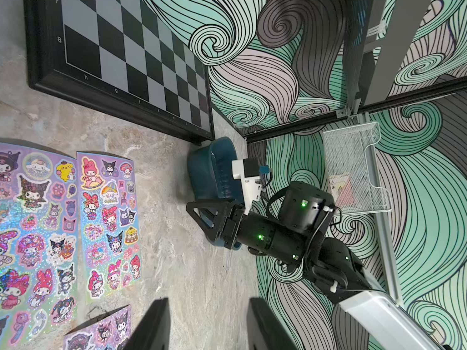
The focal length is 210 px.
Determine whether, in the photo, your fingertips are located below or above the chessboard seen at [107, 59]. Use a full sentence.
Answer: The fingertips appear below the chessboard seen at [107, 59] in the photo.
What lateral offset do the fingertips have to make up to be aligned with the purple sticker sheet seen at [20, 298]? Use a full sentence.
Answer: To line the gripper up with the purple sticker sheet seen at [20, 298], it needs to move 17.4 cm to the left.
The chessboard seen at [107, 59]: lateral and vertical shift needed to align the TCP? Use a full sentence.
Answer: The sideways and vertical offset from the gripper's axis to the chessboard is 12.9 cm to the left and 10.3 cm up.
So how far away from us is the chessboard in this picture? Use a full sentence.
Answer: The camera sees the chessboard at a depth of 26.8 cm.
